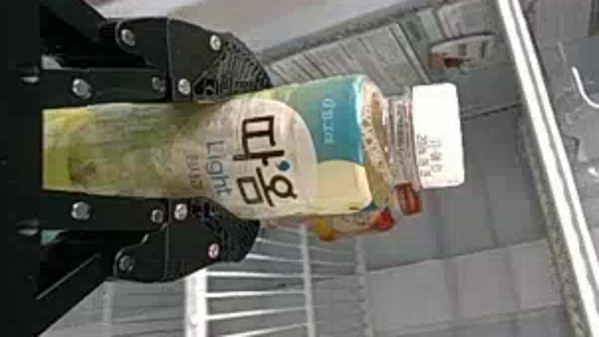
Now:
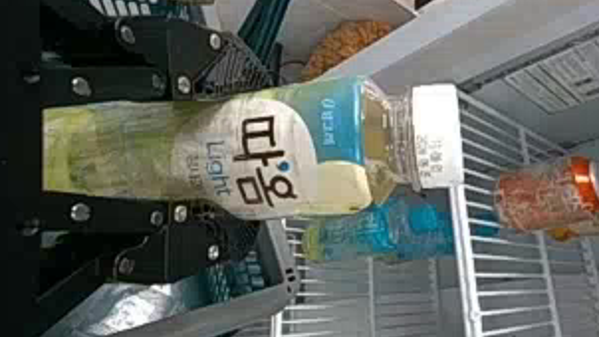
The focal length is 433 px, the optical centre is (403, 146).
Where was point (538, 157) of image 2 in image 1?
hidden
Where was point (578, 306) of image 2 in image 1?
[346, 308]
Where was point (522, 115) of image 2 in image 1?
hidden
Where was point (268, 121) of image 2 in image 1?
moved
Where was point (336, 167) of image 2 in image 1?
moved
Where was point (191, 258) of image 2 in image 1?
on the gripper
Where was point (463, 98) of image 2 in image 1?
hidden
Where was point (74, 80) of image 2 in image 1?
on the gripper
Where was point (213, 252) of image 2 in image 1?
on the gripper
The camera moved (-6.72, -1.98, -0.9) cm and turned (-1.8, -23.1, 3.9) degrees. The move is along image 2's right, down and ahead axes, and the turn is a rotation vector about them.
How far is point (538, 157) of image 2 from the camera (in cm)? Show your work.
Same point in image 1: hidden, so can't triangulate
Depth by eye ~ 62.2 cm
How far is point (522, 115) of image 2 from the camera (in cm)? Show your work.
Same point in image 1: hidden, so can't triangulate
Depth by eye ~ 55.6 cm
